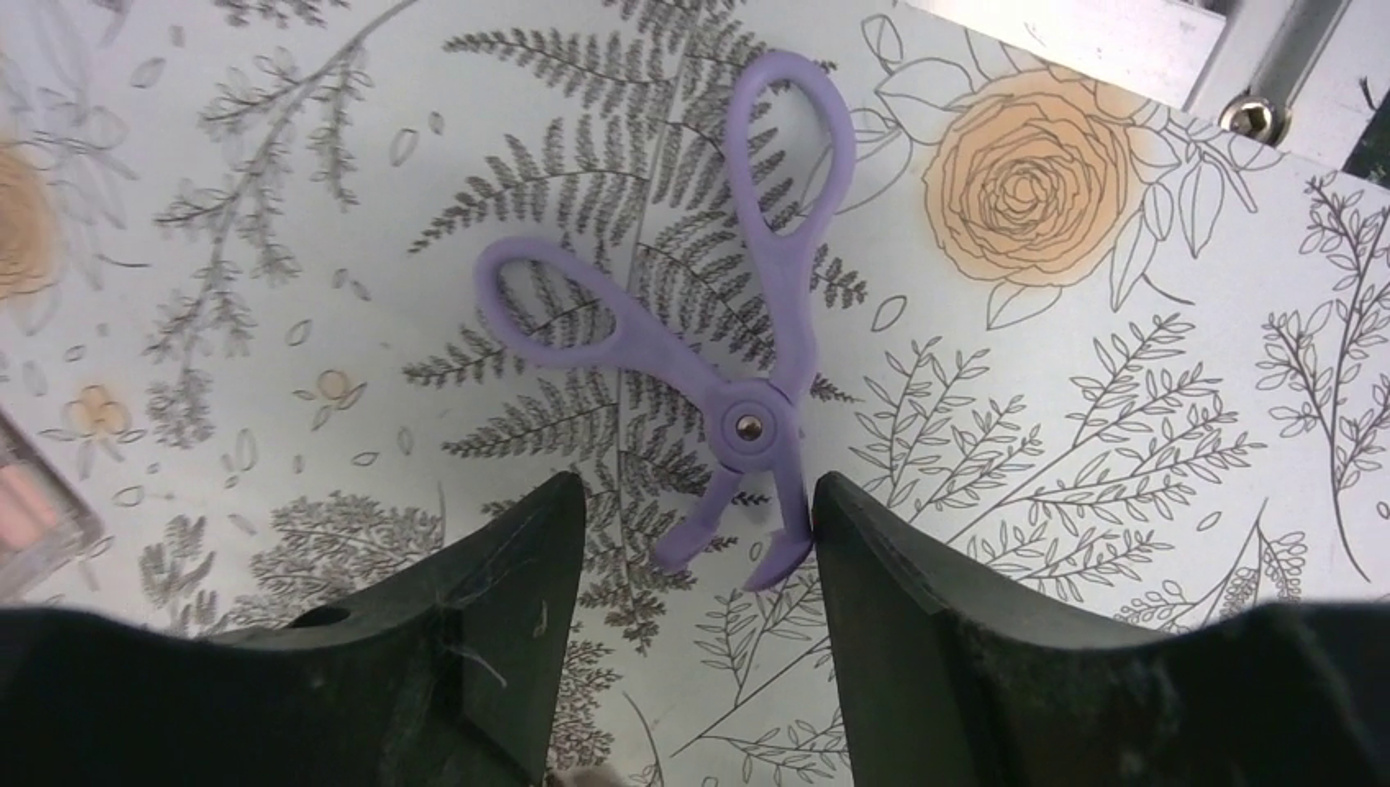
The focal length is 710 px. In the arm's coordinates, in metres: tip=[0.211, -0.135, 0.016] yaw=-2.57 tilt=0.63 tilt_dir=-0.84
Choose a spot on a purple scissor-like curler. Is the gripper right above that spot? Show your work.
Purple scissor-like curler: at (792, 336)
Going straight down, the gripper lands at: (705, 466)
Error right in the image ≈ 0.019 m
Error up in the image ≈ 0.032 m
Image right, in the arm's axes = (cos(yaw), sin(yaw)) = (cos(-2.57), sin(-2.57)) = (-0.841, -0.541)
Image up, in the arm's axes = (-sin(yaw), cos(yaw)) = (0.541, -0.841)
Move = error right * image right + error up * image up = 0.019 * (-0.841, -0.541) + 0.032 * (0.541, -0.841) = (0.001, -0.037) m
Goal = tip + move = (0.211, -0.135) + (0.001, -0.037) = (0.212, -0.172) m
Length of the move = sqrt(0.001^2 + (-0.037)^2) = 0.037 m
Lined up (within 0.02 m)? 0.037 >= 0.02, so no
